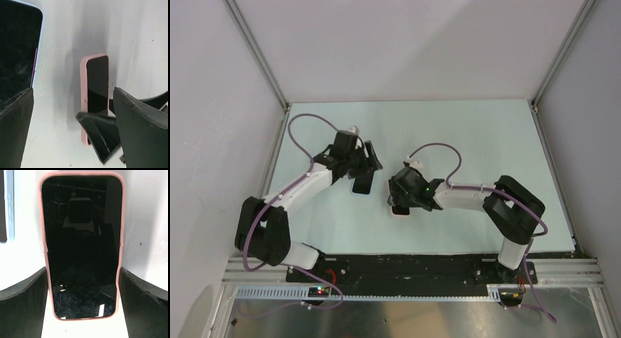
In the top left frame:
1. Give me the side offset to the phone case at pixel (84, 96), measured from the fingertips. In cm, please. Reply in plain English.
Taken left-right from the claw, the phone case at pixel (84, 96) is located 1.6 cm to the right.
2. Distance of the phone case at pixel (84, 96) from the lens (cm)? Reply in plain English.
Along the camera's viewing axis, the phone case at pixel (84, 96) is 27.0 cm out.
